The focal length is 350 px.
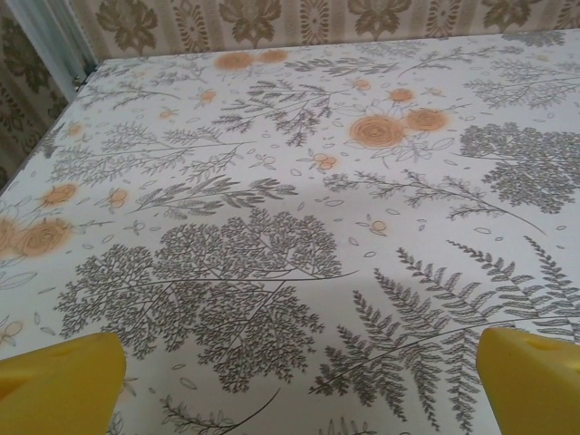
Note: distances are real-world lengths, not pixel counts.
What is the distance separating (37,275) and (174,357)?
4.19 inches

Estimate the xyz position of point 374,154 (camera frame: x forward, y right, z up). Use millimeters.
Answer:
(254, 59, 46)

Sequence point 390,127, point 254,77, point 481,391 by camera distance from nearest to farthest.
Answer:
point 481,391, point 390,127, point 254,77

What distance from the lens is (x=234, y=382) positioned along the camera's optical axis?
6.27 inches

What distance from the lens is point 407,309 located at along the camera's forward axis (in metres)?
0.18

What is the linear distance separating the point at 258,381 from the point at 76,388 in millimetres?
95

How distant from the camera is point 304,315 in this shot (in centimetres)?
17.8

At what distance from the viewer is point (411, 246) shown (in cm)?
20.0

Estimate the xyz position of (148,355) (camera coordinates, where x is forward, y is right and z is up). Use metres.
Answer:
(0.170, -0.070, -0.067)

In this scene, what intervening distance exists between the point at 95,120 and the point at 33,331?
19.7 cm

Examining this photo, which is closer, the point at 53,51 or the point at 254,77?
the point at 254,77

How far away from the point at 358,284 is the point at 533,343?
0.11 m

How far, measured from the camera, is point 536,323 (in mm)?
166

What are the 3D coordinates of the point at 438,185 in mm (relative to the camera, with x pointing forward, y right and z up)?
(230, 95, 21)

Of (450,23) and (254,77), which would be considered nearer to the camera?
(254,77)

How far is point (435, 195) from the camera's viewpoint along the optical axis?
0.22 metres

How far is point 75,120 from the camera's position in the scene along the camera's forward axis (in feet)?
1.03

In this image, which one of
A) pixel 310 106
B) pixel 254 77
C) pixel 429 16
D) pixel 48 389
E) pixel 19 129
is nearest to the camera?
pixel 48 389

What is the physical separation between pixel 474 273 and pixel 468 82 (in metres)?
0.20

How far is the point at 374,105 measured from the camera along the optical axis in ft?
0.96

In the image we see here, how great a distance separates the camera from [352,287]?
18.6cm

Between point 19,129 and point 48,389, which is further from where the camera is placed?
point 19,129

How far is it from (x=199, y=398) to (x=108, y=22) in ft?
1.41
